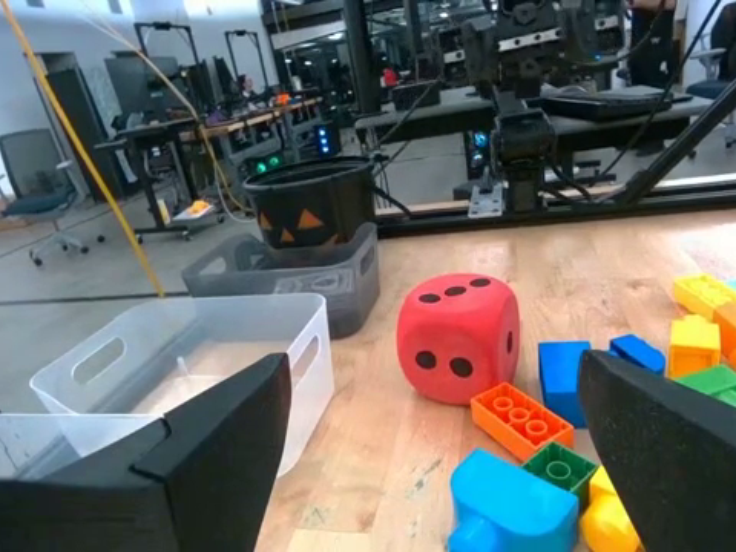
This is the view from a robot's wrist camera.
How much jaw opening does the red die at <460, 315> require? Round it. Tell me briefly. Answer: Something like 9 centimeters.
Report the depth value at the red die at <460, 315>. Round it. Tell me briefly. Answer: 35 centimeters from the camera.
